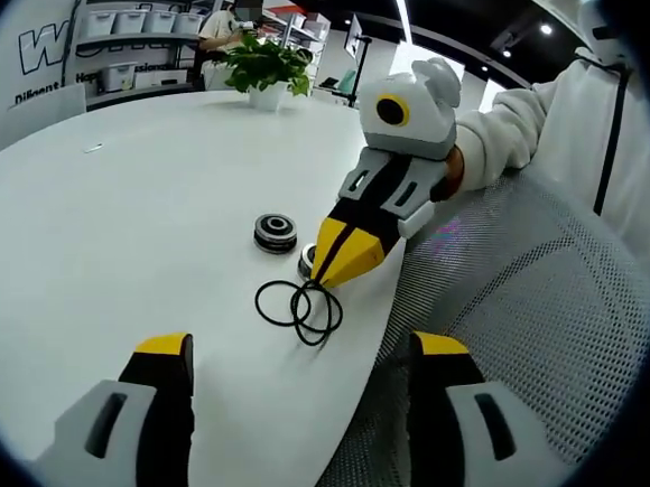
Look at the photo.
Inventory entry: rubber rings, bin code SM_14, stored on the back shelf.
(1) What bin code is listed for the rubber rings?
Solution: The bin code listed is SM_14.
(2) how wide the dark metal wheel at column 276, row 232 is (mm)? Digits only.
Solution: 40
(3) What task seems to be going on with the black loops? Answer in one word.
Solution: Grasping
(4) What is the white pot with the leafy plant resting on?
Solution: The white table
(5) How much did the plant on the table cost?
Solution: The photo can't show what the plant cost.
(6) From this vantage point, how far off is the dark metal wheel at column 276, row 232 (mm)? Digits only.
Solution: 221
